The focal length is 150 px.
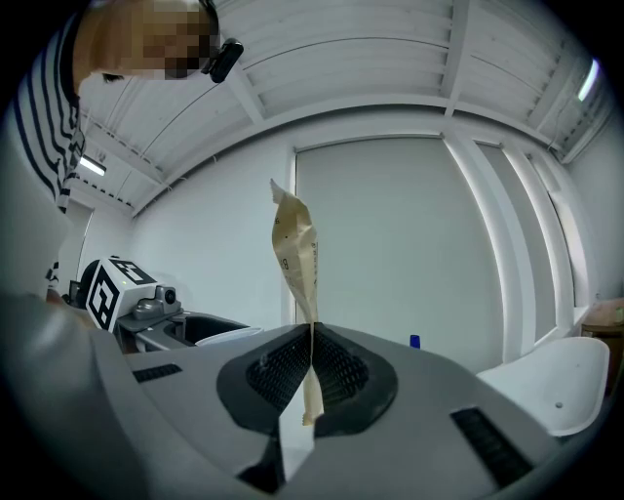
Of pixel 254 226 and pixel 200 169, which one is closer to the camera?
pixel 254 226

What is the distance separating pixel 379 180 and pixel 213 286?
4.898 feet

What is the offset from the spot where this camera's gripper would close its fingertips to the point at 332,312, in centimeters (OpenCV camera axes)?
(12.9, 33.4, 75.3)

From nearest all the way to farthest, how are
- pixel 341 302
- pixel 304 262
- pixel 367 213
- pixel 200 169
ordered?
pixel 304 262 → pixel 341 302 → pixel 367 213 → pixel 200 169

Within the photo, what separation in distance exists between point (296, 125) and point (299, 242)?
1.628 metres

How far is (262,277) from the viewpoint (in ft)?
2.792

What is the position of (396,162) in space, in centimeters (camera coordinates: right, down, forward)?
(69.4, -72.1, 102.8)

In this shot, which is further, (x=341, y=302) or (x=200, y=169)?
(x=200, y=169)

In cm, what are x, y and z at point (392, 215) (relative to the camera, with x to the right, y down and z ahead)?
(54.8, -23.3, 93.2)

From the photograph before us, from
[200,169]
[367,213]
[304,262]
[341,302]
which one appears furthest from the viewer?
[200,169]

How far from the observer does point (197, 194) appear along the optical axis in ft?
4.443

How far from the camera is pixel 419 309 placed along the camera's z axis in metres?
0.741

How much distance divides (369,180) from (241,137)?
4.326 ft

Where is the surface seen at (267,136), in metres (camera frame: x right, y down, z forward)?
(-0.470, -1.164, 1.265)

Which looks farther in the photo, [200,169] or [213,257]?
[200,169]

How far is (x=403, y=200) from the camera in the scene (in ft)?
3.080

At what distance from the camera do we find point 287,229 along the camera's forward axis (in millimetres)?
95

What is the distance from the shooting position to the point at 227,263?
0.958 m

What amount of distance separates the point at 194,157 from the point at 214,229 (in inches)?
43.52

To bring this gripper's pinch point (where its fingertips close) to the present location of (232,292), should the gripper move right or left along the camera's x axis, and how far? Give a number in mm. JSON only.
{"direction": "left", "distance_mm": 527}

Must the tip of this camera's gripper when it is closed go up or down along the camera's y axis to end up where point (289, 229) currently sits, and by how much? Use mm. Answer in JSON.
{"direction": "up", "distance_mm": 66}

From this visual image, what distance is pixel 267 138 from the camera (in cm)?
128.1

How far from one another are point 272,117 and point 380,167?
3.489 ft

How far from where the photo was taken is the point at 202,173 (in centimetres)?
147.4

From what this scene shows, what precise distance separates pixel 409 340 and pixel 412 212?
0.836 metres

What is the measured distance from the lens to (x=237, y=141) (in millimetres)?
1229

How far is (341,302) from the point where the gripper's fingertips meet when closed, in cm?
82.6
